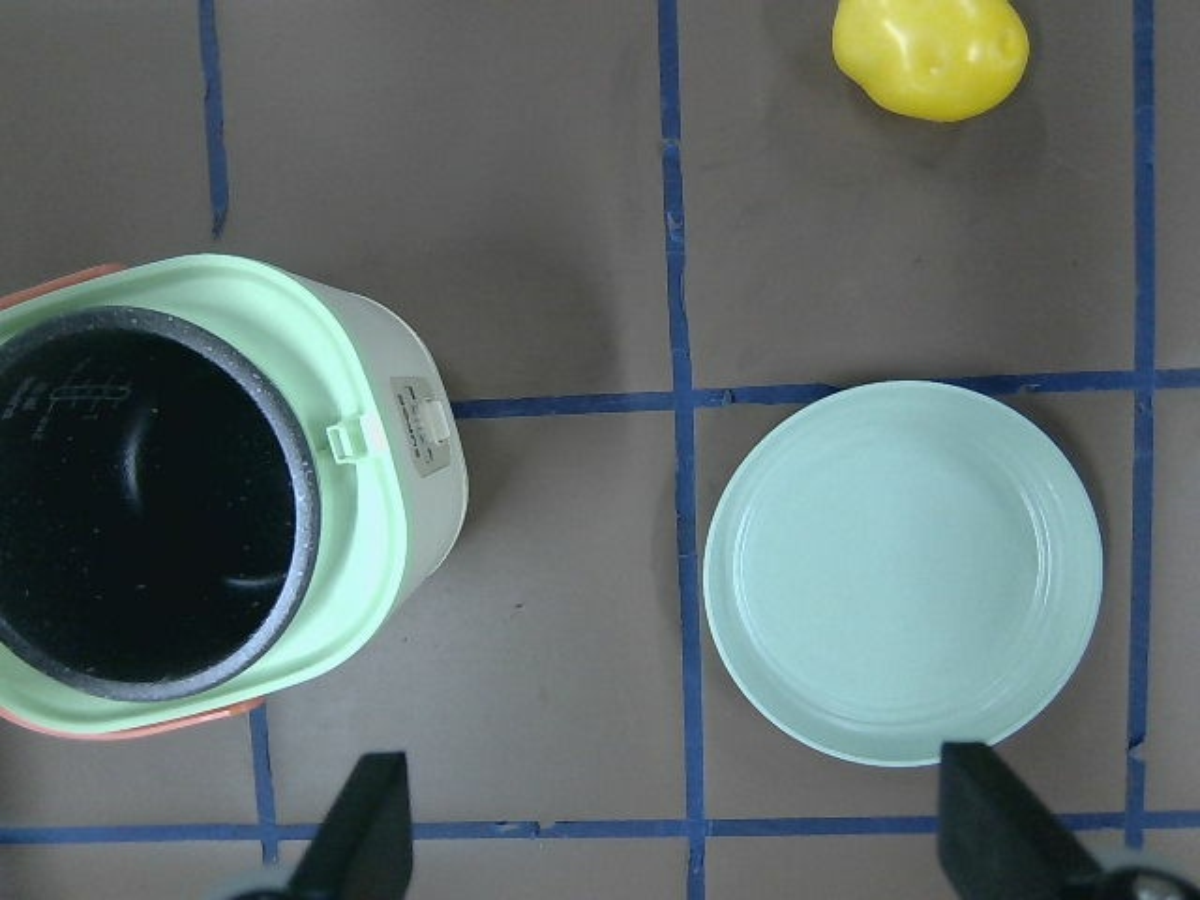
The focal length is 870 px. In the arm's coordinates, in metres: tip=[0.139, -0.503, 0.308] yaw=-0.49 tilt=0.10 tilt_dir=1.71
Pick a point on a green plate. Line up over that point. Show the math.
Green plate: at (906, 557)
Spot straight below the gripper: (663, 537)
Error right in the image ≈ 0.129 m
Error up in the image ≈ -0.013 m
Image right, in the arm's axes = (cos(yaw), sin(yaw)) = (cos(-0.49), sin(-0.49)) = (0.882, -0.471)
Image up, in the arm's axes = (-sin(yaw), cos(yaw)) = (0.471, 0.882)
Move = error right · image right + error up · image up = 0.129 · (0.882, -0.471) + (-0.013) · (0.471, 0.882) = (0.108, -0.072) m
Target = tip + move = (0.139, -0.503) + (0.108, -0.072) = (0.247, -0.575) m
Distance to move = √(0.108² + (-0.072)²) = 0.130 m
Lined up before the move (within 0.02 m)? 0.130 ≥ 0.02, so no
